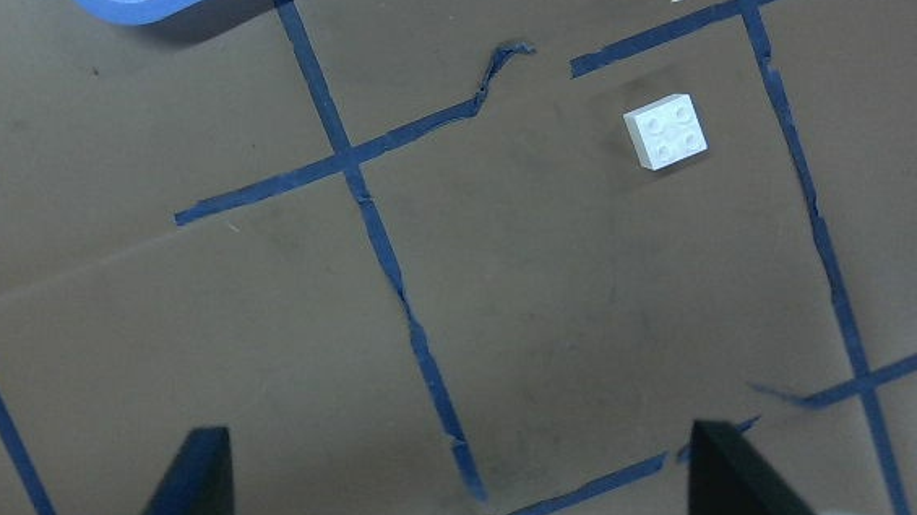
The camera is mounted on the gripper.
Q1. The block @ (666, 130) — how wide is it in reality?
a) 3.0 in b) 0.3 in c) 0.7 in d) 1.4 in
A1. d

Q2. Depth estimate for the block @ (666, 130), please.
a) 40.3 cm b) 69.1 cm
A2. a

